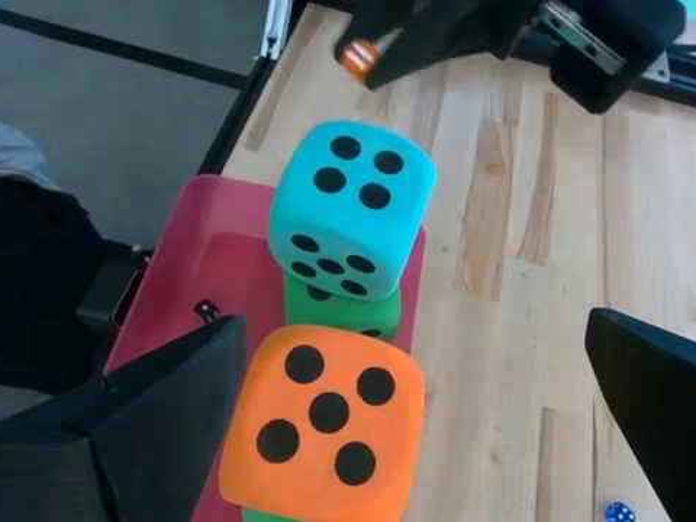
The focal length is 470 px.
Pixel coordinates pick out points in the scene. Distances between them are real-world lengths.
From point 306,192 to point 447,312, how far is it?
20.0cm

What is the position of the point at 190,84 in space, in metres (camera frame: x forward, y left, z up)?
(1.606, 0.520, 0.587)

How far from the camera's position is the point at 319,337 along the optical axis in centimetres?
21.4

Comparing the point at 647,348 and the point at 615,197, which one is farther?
the point at 615,197

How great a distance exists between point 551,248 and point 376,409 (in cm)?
30.5

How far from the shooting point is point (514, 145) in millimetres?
491

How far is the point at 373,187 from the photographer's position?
10.03 inches

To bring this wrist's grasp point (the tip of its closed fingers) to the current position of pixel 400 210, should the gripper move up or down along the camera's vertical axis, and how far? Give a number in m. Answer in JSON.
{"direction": "up", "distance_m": 0.045}

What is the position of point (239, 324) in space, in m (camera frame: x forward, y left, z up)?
(0.107, 0.024, -0.014)

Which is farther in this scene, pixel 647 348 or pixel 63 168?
pixel 63 168

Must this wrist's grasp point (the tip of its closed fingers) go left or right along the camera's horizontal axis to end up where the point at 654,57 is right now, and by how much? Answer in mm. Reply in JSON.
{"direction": "right", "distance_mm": 100}

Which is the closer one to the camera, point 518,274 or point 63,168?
point 518,274

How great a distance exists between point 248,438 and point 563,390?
283mm

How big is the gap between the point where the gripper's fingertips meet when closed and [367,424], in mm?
104

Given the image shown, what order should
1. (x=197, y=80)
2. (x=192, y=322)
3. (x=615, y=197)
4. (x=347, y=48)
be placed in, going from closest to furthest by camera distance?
(x=347, y=48) < (x=192, y=322) < (x=615, y=197) < (x=197, y=80)

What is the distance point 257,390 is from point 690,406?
0.162m

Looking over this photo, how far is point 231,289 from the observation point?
391 millimetres

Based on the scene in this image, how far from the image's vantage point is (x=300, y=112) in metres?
0.488

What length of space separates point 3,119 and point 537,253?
165.2 centimetres

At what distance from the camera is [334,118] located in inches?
19.25

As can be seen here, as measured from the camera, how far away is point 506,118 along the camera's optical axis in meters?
0.509

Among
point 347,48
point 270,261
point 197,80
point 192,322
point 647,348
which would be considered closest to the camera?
point 647,348

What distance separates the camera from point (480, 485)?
338mm

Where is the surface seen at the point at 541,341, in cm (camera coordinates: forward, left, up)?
(39.2, -16.6, -6.9)

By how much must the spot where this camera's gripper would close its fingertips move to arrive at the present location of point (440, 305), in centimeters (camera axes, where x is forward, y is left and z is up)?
(29.3, -6.1, -2.0)

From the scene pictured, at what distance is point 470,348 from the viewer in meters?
0.385

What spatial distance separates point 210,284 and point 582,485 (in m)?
0.326
